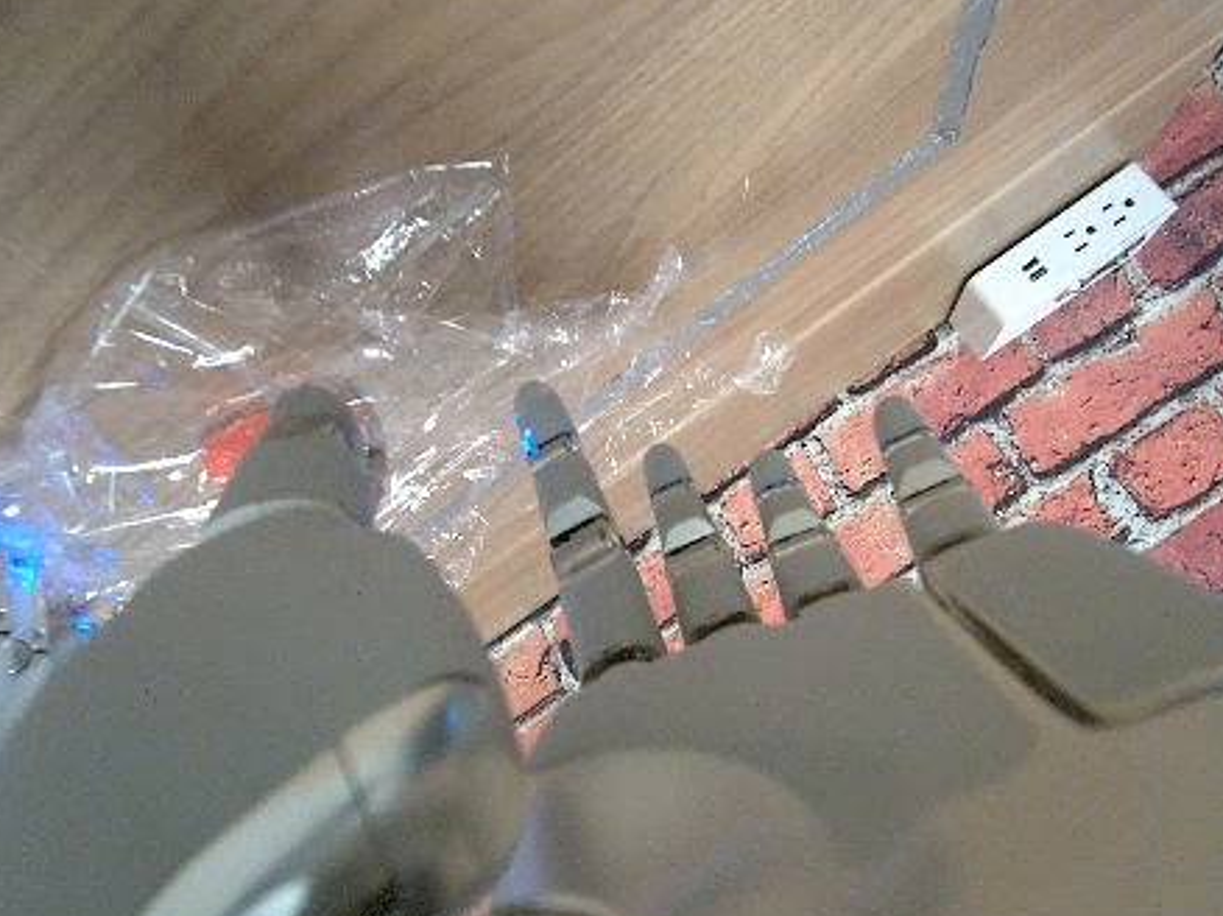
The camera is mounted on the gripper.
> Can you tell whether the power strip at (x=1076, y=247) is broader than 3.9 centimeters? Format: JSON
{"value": true}
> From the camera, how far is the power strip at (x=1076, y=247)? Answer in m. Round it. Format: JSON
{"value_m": 0.44}
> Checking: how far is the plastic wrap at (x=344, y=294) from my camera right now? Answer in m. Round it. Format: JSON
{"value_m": 0.16}
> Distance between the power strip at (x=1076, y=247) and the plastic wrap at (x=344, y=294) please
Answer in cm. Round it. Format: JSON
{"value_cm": 49}
